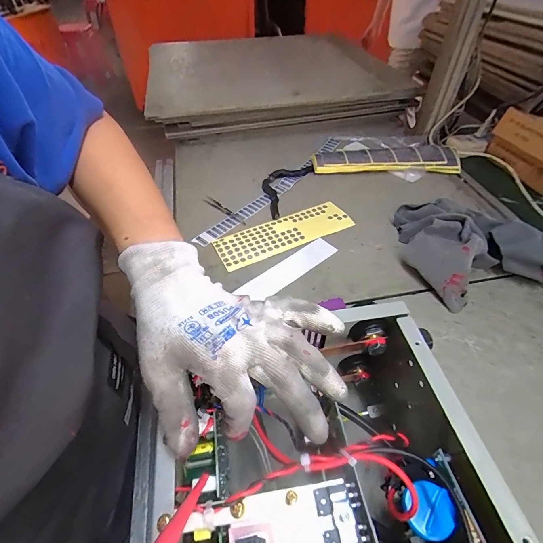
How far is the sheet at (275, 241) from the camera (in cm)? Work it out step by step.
Edges: (219, 257), (343, 210)
Real size ≈ 24.1 cm
Size in pixels = √((343 - 219)² + (257 - 210)²) = 133 px
Focal length ≈ 320 px
Depth = focal length · real size / size in pixels = 320 · 24.1 / 133 = 58.0 cm
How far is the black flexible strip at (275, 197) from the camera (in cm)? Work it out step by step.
Edges: (313, 165), (271, 218)
Real size ≈ 14.2 cm
Size in pixels = √((313 - 271)² + (218 - 165)²) = 68 px
Depth = focal length · real size / size in pixels = 320 · 14.2 / 68 = 66.8 cm
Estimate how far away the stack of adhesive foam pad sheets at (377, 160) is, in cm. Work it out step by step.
Edges: (311, 158), (459, 158)
Real size ≈ 34.3 cm
Size in pixels = 459 - 311 = 148 px
Depth = focal length · real size / size in pixels = 320 · 34.3 / 148 = 74.2 cm
